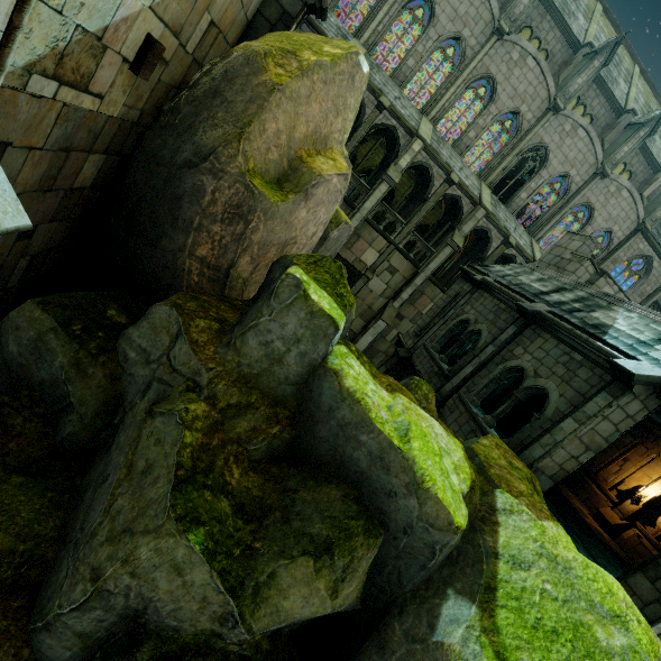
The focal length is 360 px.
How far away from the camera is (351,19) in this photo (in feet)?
114

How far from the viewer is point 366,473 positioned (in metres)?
3.51

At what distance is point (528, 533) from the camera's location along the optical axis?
424cm

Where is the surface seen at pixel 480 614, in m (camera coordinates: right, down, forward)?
(1.41, 2.67, 3.30)

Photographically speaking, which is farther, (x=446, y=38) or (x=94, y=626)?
(x=446, y=38)

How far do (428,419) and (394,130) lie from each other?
71.7 ft

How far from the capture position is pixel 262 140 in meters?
5.10

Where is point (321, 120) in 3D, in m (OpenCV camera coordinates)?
(-0.15, -3.46, 6.04)

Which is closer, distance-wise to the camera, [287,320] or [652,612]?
[287,320]

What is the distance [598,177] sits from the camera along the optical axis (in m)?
25.9

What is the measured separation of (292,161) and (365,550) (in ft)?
17.5

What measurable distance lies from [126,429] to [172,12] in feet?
17.7

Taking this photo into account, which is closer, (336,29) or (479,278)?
(479,278)

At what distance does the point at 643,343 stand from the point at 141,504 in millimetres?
10734

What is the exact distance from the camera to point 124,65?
4713 millimetres

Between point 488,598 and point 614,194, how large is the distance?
109 feet

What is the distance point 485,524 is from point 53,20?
6866mm

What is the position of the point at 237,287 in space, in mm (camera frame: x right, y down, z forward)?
(-1418, -641, 5483)

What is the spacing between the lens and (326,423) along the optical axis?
149 inches

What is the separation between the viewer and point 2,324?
4399 mm

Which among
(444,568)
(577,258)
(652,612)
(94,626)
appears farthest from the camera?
(577,258)

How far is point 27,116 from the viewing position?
382 cm

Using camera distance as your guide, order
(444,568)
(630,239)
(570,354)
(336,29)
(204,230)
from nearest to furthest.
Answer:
(444,568) < (204,230) < (570,354) < (336,29) < (630,239)
